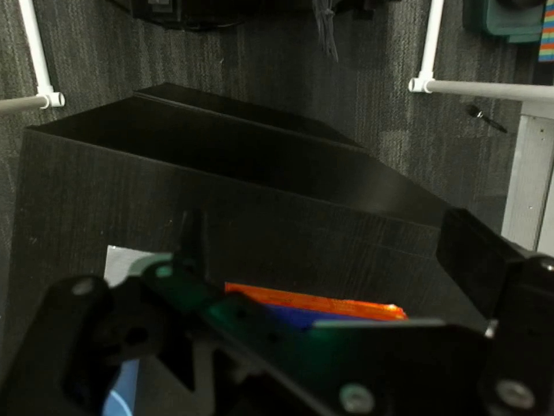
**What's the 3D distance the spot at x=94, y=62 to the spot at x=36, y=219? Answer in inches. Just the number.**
37.1

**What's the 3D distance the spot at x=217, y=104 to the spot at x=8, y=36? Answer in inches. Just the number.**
26.2

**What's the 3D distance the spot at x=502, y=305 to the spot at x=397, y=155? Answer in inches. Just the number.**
49.9

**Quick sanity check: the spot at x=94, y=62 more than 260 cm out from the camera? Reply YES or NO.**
NO.

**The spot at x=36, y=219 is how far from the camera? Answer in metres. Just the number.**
0.374

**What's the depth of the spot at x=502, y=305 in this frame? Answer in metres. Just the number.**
0.095

